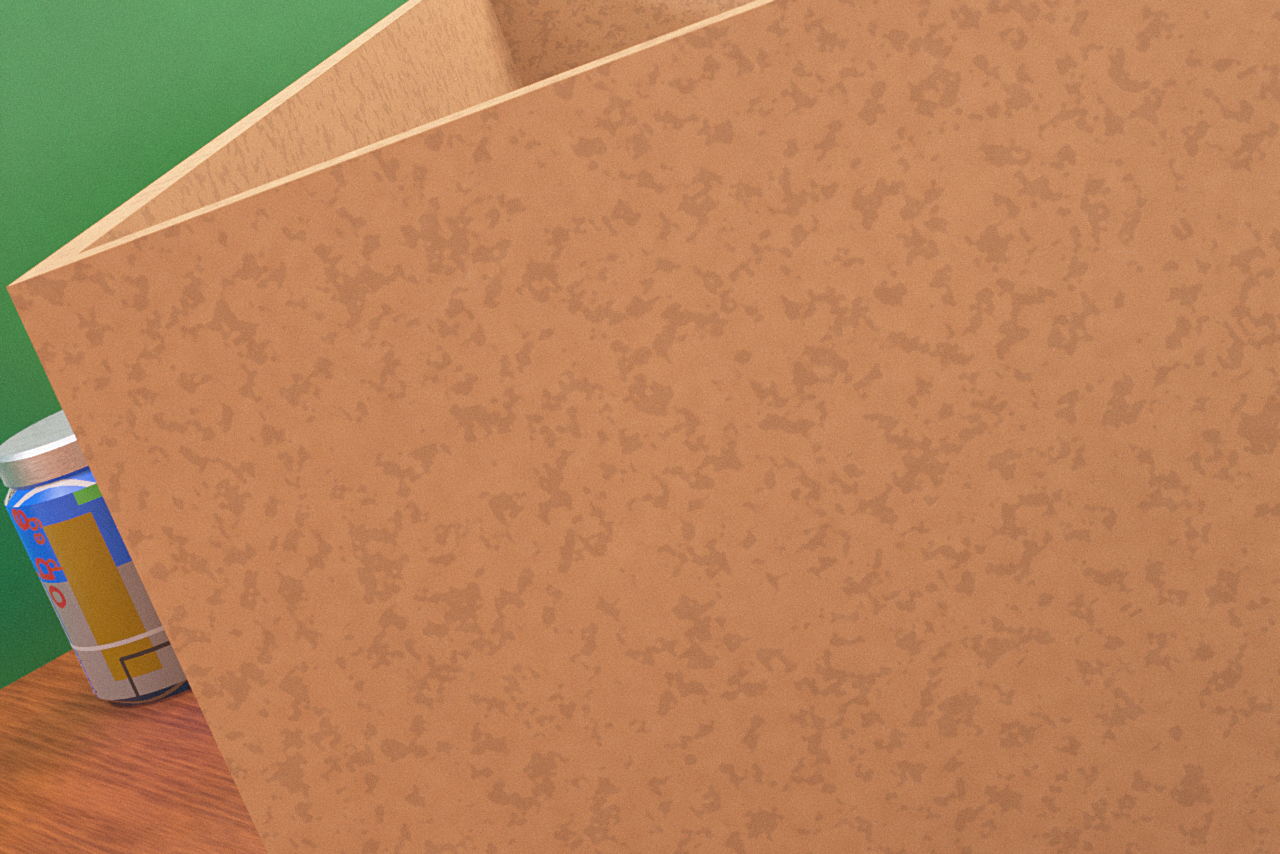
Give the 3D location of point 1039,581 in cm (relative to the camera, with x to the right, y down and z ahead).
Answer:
(7.2, 2.8, 40.9)

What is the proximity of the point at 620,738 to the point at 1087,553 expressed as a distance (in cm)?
9.2

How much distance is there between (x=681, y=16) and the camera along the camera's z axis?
96.8 cm

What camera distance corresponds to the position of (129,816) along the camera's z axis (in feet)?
2.61

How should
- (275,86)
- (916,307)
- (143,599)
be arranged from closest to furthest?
(916,307), (143,599), (275,86)

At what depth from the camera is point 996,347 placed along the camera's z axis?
0.40 meters

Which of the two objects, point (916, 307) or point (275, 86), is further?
point (275, 86)

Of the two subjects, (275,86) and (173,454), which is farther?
(275,86)

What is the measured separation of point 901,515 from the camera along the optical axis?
407 millimetres

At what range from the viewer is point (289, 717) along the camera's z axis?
42.5 centimetres

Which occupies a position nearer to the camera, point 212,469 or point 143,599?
point 212,469

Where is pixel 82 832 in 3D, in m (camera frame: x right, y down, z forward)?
(-0.196, 0.142, 0.797)

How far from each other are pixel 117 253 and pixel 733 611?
0.418 ft

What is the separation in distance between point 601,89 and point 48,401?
69.0 cm

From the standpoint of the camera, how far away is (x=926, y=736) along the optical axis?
41.9 cm

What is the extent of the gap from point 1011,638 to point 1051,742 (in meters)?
0.02

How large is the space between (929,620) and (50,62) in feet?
2.36

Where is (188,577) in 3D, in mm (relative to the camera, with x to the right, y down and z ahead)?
(-83, 28, 418)

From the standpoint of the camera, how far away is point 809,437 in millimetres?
404

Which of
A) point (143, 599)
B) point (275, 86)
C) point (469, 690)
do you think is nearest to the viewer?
point (469, 690)

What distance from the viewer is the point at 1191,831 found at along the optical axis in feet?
1.38

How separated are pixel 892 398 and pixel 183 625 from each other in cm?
13.7

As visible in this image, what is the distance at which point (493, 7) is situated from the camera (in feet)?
3.19
